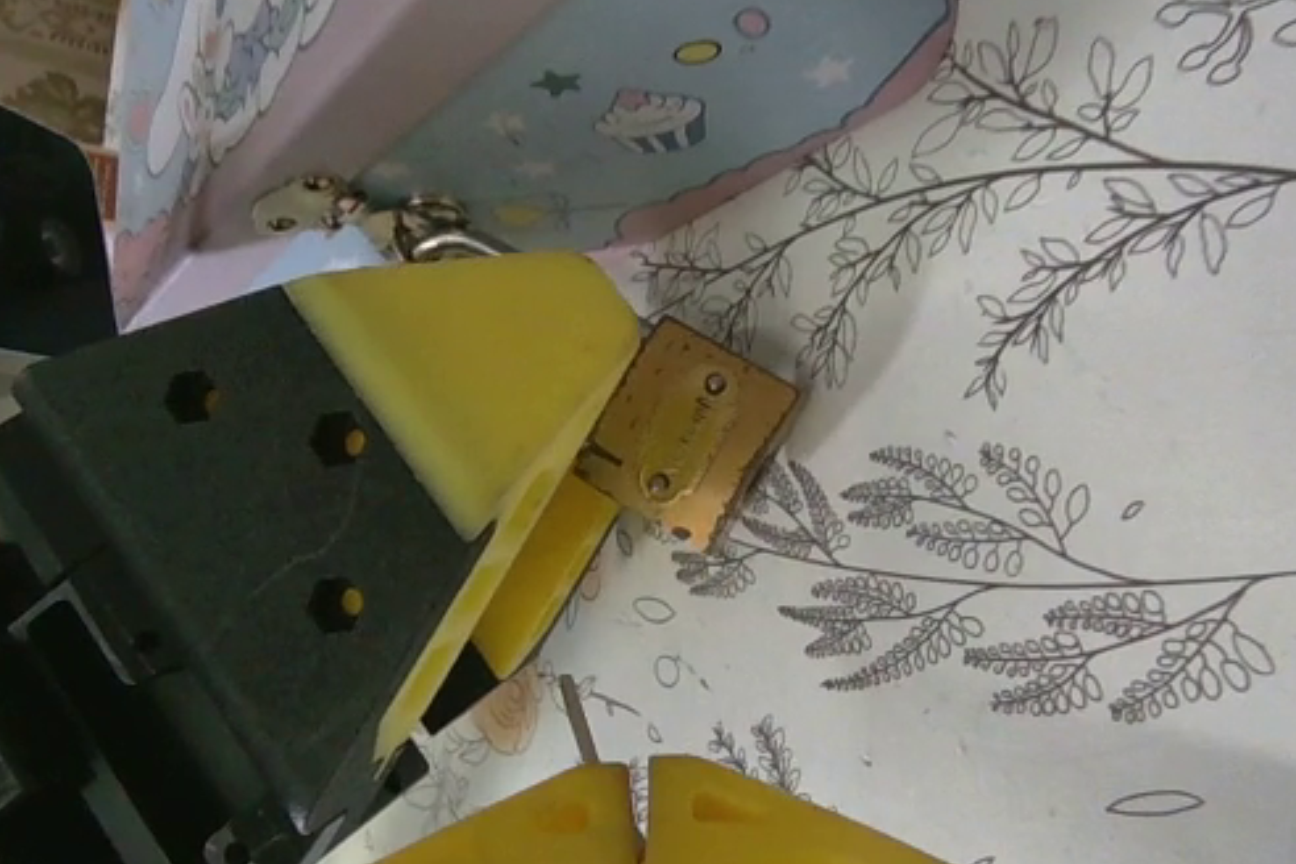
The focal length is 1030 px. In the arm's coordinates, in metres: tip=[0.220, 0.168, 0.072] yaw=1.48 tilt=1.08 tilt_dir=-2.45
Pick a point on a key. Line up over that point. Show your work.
Key: at (567, 715)
Spot straight below the gripper: (1017, 765)
Offset right in the picture ≈ -0.099 m
Offset up in the picture ≈ 0.004 m
Picture right, in the arm's axes = (cos(yaw), sin(yaw)) = (cos(1.48), sin(1.48)) = (0.091, 0.996)
Picture up, in the arm's axes = (-sin(yaw), cos(yaw)) = (-0.996, 0.091)
Move = offset right * picture right + offset up * picture up = -0.099 * (0.091, 0.996) + 0.004 * (-0.996, 0.091) = (-0.013, -0.098) m
Target = tip + move = (0.220, 0.168) + (-0.013, -0.098) = (0.207, 0.070) m
Length of the move = sqrt((-0.013)^2 + (-0.098)^2) = 0.099 m
Lined up before the move (within 0.02 m)? 0.099 >= 0.02, so no
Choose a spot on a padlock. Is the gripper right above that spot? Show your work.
Padlock: at (688, 433)
Spot straight below the gripper: (1017, 765)
Offset right in the picture ≈ -0.046 m
Offset up in the picture ≈ 0.050 m
Picture right, in the arm's axes = (cos(yaw), sin(yaw)) = (cos(1.48), sin(1.48)) = (0.091, 0.996)
Picture up, in the arm's axes = (-sin(yaw), cos(yaw)) = (-0.996, 0.091)
Move = offset right * picture right + offset up * picture up = -0.046 * (0.091, 0.996) + 0.050 * (-0.996, 0.091) = (-0.054, -0.041) m
Target = tip + move = (0.220, 0.168) + (-0.054, -0.041) = (0.166, 0.127) m
Length of the move = sqrt((-0.054)^2 + (-0.041)^2) = 0.068 m
Lined up (within 0.02 m)? 0.068 >= 0.02, so no
